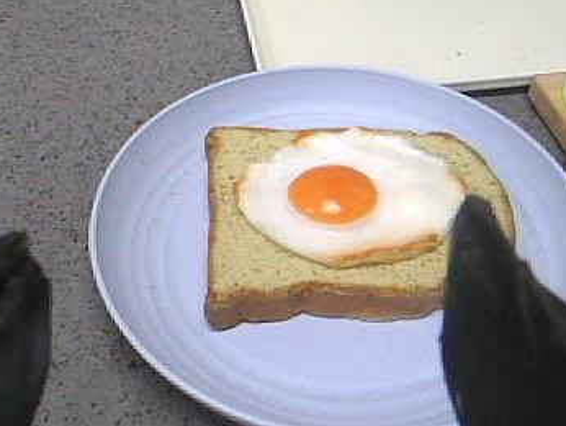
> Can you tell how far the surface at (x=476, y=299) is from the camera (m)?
0.11 meters
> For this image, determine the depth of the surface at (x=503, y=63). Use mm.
505 millimeters
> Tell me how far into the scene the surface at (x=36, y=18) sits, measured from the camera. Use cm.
54 centimeters
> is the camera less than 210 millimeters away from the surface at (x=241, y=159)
no
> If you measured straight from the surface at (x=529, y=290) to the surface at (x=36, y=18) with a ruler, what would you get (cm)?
50 centimeters
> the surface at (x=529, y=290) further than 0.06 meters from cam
yes
